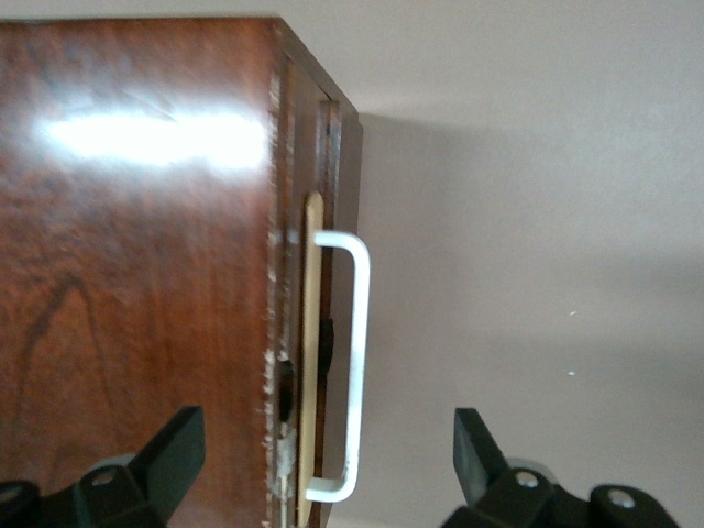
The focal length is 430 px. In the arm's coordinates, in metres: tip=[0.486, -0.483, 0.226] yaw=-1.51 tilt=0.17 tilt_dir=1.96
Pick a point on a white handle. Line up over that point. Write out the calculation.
White handle: at (323, 490)
Where the gripper would land: (359, 358)
Error right in the picture ≈ -0.023 m
Error up in the picture ≈ -0.084 m
Picture right, in the arm's axes = (cos(yaw), sin(yaw)) = (cos(-1.51), sin(-1.51)) = (0.061, -0.998)
Picture up, in the arm's axes = (-sin(yaw), cos(yaw)) = (0.998, 0.061)
Move = error right × picture right + error up × picture up = -0.023 × (0.061, -0.998) + (-0.084) × (0.998, 0.061) = (-0.085, 0.018) m
Target = tip + move = (0.486, -0.483) + (-0.085, 0.018) = (0.401, -0.465) m
Distance to move = √((-0.085)² + 0.018²) = 0.087 m
Lined up to begin with (within 0.02 m)? 0.087 ≥ 0.02, so no
